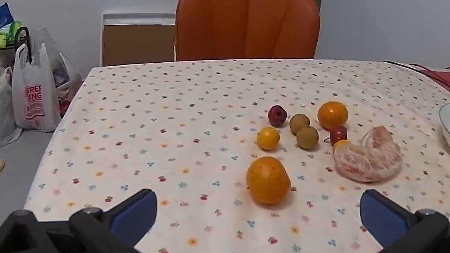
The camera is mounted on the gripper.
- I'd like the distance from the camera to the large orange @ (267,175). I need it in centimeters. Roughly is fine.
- Depth: 27 cm.
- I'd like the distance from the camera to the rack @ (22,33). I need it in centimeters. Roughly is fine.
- Depth: 143 cm.
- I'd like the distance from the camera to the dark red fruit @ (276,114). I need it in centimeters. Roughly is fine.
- Depth: 41 cm.
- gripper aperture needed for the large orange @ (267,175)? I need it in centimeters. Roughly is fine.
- 4 cm, roughly.
